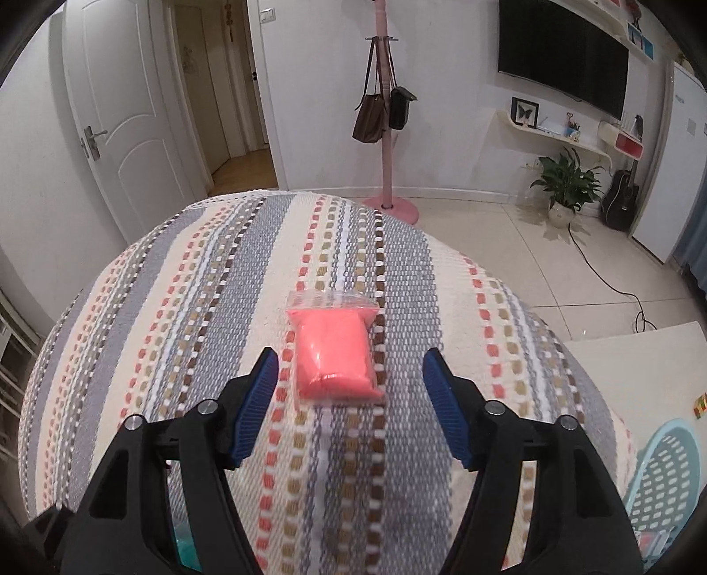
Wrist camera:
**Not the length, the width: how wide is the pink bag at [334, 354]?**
3.9 centimetres.

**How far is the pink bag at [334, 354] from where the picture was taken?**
12.8 centimetres.

